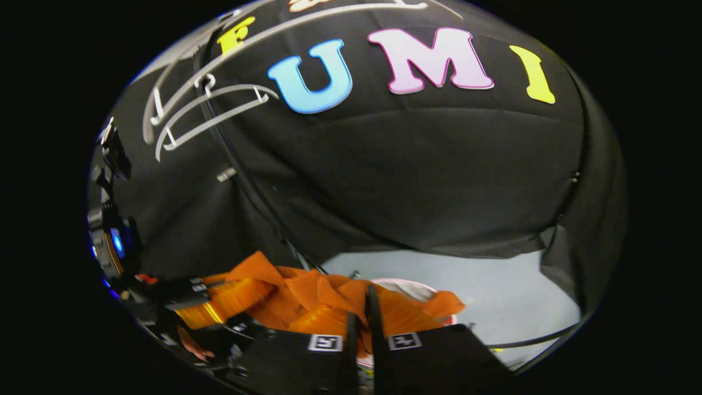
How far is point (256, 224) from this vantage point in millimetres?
1057

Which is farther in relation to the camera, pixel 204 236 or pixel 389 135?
pixel 204 236

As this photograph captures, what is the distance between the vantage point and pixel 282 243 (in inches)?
46.10

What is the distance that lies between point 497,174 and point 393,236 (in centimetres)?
64.2

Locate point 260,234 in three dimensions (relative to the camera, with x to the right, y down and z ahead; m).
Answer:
(-0.608, 0.276, 1.095)

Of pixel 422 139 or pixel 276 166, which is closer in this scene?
pixel 422 139

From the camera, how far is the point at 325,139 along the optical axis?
0.657 metres

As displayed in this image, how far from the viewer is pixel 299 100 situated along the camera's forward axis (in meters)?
0.561

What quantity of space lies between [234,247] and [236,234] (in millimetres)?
106

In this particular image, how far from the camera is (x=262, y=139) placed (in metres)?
0.718

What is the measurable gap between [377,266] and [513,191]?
99.9 cm

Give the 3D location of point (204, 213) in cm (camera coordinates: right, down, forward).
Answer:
(-89.3, 9.6, 83.2)

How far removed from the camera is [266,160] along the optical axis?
79.5 cm

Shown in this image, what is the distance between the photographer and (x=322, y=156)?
709 mm

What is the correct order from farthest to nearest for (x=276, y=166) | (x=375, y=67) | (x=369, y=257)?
(x=369, y=257) > (x=276, y=166) > (x=375, y=67)

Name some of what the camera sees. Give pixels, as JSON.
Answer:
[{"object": "black rail", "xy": [248, 183]}, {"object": "cloth", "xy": [311, 291]}, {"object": "grey floor", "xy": [505, 280]}]

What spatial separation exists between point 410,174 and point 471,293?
898 millimetres

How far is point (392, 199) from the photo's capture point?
763 mm
